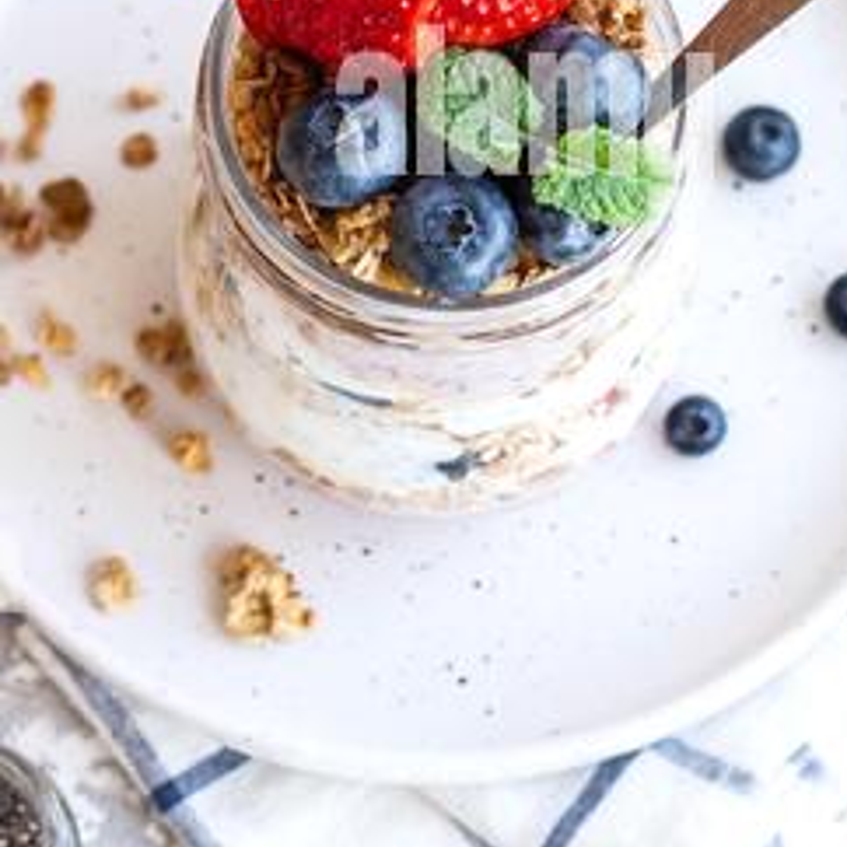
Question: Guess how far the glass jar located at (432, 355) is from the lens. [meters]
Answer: 0.610m.

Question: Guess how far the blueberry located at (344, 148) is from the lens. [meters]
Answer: 0.576m.

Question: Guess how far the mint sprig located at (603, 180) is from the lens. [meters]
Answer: 0.578m.

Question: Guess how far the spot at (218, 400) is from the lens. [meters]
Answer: 0.685m.

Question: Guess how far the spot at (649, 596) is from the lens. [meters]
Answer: 0.678m.

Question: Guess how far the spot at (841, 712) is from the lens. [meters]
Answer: 0.687m.

